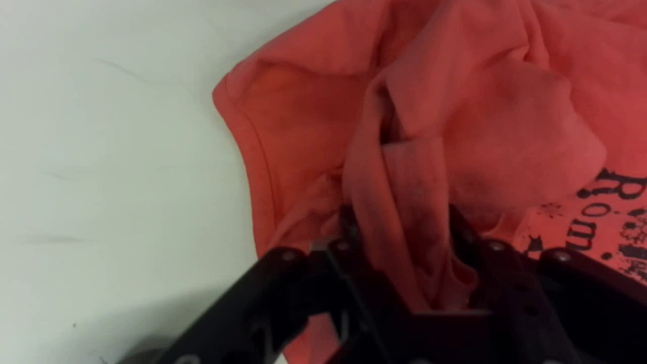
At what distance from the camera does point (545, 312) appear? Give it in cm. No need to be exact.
Approximately 9 centimetres

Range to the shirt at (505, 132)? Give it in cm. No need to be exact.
Approximately 15 centimetres

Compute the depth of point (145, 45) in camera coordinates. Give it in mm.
Approximately 203 millimetres

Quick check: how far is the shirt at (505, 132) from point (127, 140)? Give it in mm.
Approximately 194 millimetres

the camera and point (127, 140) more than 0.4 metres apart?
No

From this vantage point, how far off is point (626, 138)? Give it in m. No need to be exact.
Approximately 0.16 metres

